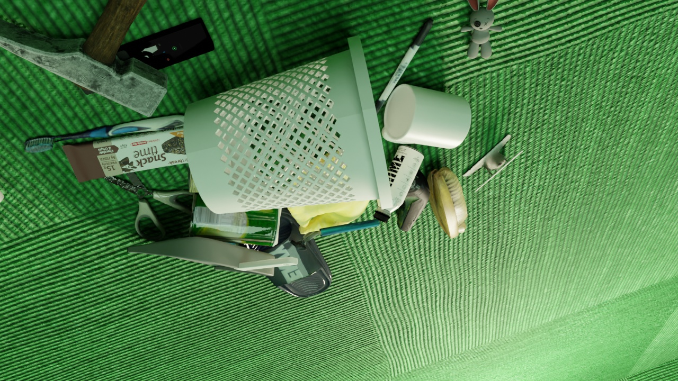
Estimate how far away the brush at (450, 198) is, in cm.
82.5
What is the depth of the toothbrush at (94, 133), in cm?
57.5
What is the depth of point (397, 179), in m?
0.701
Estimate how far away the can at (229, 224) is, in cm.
67.8
